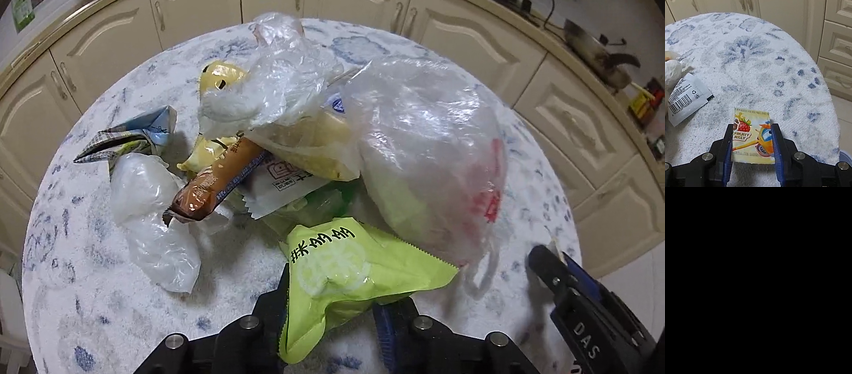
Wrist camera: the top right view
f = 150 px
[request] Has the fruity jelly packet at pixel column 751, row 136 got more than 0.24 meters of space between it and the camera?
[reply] No
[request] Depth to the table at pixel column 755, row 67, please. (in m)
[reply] 0.180
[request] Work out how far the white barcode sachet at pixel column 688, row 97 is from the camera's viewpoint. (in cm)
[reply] 14.9
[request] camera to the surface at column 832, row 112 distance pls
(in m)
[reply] 0.133
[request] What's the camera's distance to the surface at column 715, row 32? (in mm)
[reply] 250
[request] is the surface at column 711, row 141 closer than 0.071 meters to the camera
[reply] No
